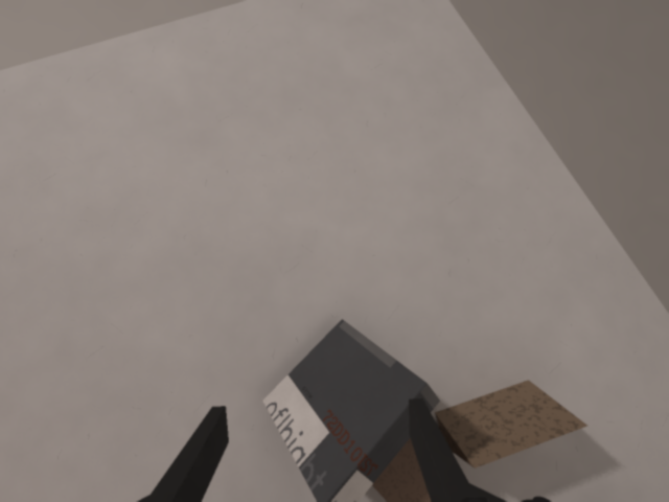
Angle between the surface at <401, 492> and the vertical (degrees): 90
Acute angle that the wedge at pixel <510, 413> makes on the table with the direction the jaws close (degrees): 14
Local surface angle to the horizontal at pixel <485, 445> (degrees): 61
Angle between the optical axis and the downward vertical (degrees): 17
